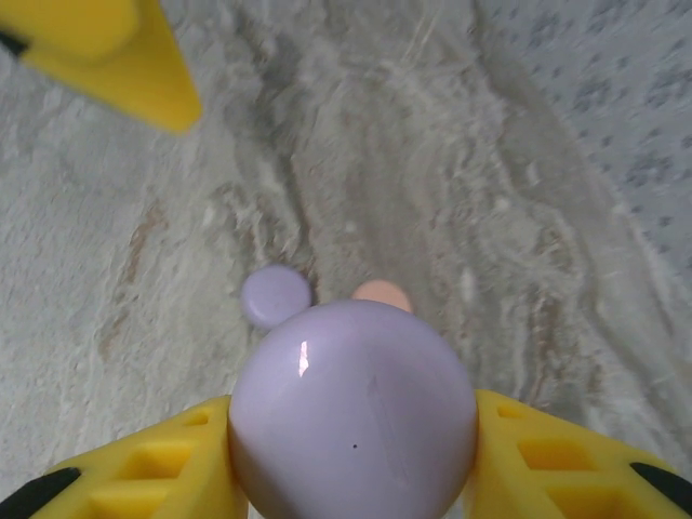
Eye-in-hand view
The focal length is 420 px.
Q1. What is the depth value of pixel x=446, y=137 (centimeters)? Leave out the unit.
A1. 45

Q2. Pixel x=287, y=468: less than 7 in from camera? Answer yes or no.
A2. Yes

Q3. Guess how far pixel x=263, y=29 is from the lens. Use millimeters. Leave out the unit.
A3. 449

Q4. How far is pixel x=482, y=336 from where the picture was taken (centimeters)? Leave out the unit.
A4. 35

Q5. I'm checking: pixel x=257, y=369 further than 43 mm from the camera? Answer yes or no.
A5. Yes

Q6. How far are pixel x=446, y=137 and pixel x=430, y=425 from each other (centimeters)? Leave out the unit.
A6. 42

